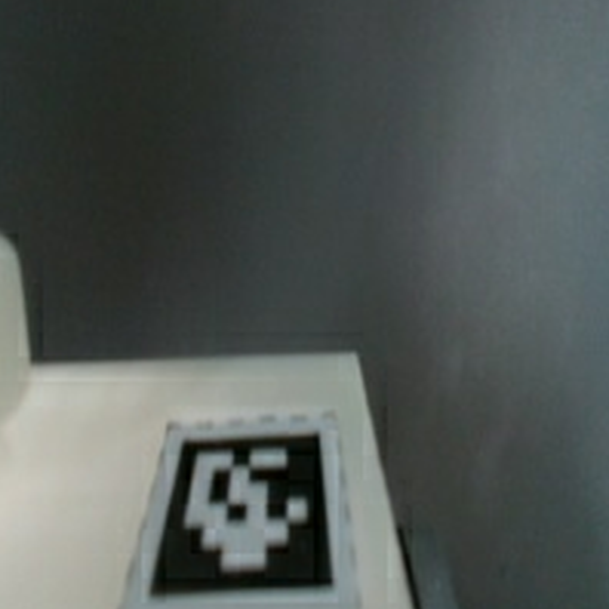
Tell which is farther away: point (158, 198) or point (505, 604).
Point (505, 604)
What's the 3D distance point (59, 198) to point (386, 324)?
0.107 m
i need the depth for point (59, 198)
0.148 m
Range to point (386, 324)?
0.167 m
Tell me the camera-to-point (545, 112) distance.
0.160 m
